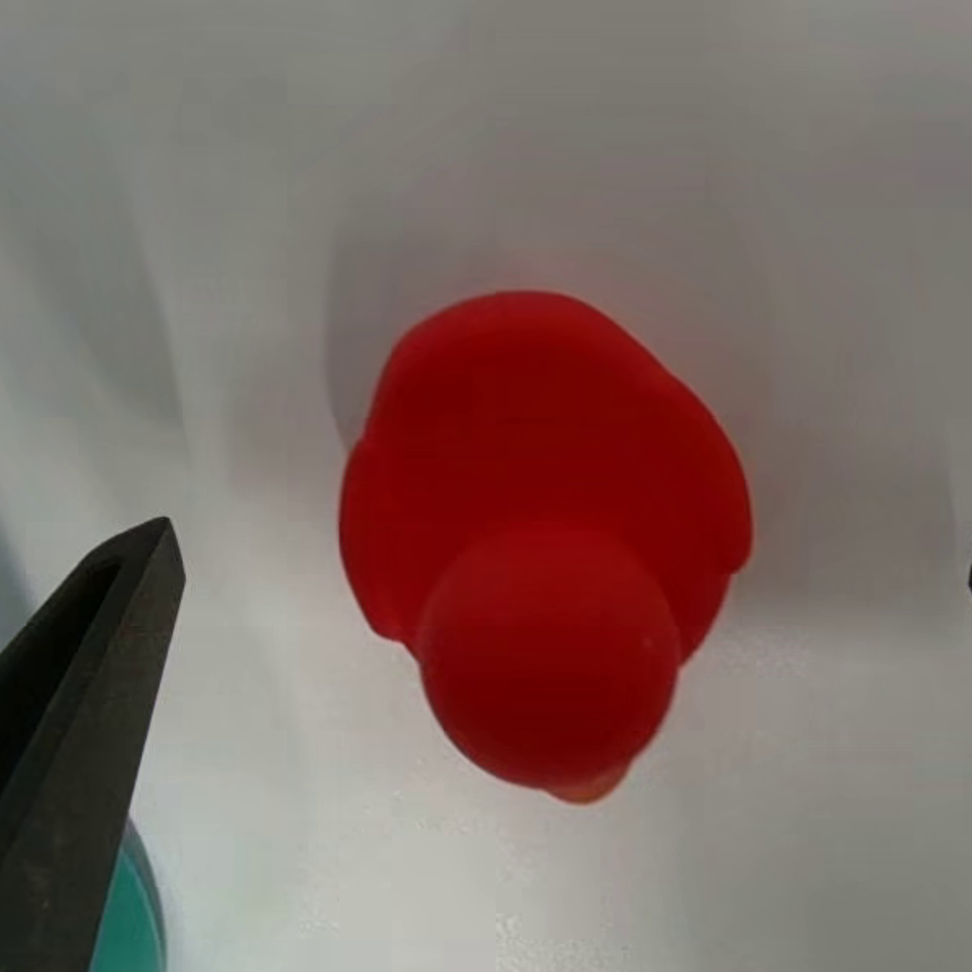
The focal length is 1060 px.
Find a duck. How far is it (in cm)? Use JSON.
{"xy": [547, 539], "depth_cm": 10.4}
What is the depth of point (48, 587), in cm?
14.7
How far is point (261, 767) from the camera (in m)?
0.153
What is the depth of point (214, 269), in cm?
13.1
